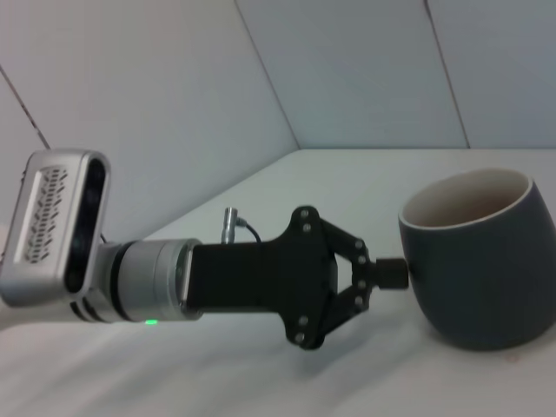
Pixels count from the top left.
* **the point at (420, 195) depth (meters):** 0.348
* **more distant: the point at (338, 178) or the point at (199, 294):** point at (338, 178)
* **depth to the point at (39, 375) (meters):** 0.531
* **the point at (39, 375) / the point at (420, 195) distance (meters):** 0.420
